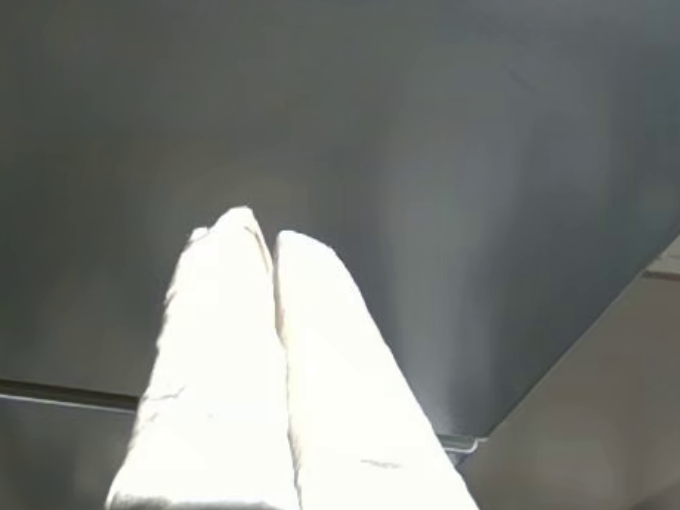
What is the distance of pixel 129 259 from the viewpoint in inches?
11.01

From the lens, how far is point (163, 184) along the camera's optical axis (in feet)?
0.814

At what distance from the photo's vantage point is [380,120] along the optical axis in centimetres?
22.5

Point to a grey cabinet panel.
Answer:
[113,27]

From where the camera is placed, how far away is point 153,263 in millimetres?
281

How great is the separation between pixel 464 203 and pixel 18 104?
0.113 meters

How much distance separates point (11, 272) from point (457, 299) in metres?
0.136

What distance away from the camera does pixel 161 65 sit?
0.212 metres

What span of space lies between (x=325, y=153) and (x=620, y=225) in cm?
7.8

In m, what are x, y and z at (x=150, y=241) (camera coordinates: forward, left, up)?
(0.270, 0.055, 0.004)

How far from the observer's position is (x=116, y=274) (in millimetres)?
286

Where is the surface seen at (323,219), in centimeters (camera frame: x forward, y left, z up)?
(25.8, 0.6, 0.9)

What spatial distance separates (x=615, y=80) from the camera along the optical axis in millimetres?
213

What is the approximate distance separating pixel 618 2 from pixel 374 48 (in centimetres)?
4.7

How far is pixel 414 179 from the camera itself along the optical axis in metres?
0.241
